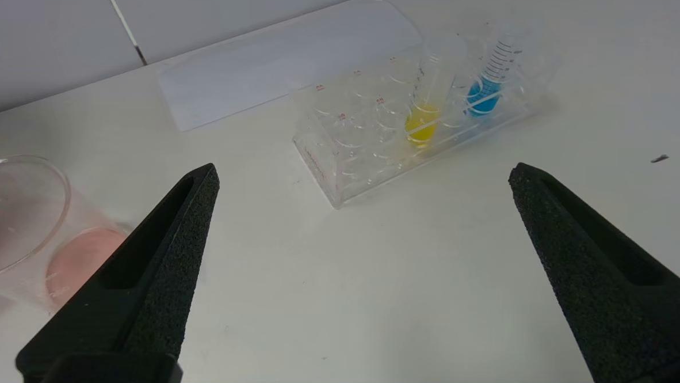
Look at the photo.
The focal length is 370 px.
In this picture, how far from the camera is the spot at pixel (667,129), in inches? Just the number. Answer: 15.8
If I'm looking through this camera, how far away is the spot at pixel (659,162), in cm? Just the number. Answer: 37.9
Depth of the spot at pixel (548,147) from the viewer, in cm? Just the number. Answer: 38.2
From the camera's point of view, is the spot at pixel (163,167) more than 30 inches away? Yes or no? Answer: No
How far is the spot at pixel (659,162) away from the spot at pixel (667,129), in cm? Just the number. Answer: 5.2
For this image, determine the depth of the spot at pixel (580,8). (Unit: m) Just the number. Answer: 0.500
